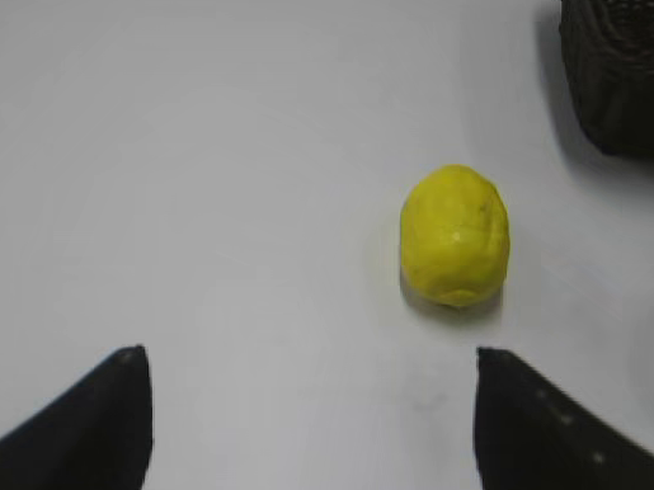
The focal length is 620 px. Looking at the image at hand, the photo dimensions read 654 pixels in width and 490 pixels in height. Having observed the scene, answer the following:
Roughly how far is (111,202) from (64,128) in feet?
0.286

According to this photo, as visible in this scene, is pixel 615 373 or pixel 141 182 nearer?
pixel 615 373

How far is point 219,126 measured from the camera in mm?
452

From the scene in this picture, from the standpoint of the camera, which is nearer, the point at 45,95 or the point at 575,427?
the point at 575,427

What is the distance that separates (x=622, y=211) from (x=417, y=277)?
152 millimetres

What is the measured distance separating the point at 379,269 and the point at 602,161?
0.167 m

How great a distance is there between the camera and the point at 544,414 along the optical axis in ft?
0.305

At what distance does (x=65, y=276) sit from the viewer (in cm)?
37.6

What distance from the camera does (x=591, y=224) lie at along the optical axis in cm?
38.5

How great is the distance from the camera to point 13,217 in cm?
40.3

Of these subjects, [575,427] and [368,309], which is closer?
[575,427]

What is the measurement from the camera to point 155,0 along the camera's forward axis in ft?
1.795

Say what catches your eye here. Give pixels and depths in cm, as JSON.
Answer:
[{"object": "pale yellow bumpy fruit", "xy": [456, 236], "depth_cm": 30.9}]

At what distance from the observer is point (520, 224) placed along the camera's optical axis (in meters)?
0.388

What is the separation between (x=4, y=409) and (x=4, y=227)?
0.127 meters

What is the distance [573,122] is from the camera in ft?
1.431

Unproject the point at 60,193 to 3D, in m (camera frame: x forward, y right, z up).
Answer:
(0.415, -0.180, 0.035)

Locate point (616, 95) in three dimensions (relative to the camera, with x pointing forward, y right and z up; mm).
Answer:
(363, 164, 85)
